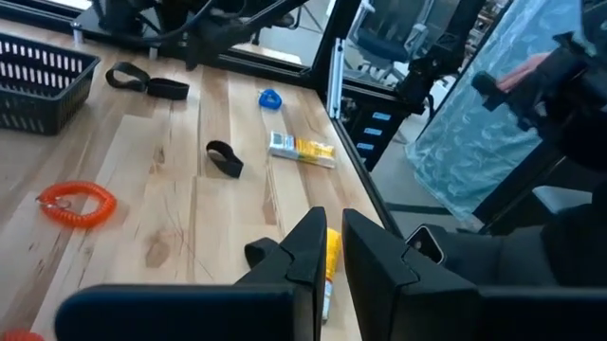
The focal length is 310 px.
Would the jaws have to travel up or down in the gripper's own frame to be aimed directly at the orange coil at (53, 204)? down
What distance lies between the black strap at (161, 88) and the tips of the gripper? 16.1 inches
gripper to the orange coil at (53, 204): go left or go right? left
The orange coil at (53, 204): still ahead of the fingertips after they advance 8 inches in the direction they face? no
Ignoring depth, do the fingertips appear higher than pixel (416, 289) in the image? yes
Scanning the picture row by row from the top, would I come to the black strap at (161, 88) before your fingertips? yes
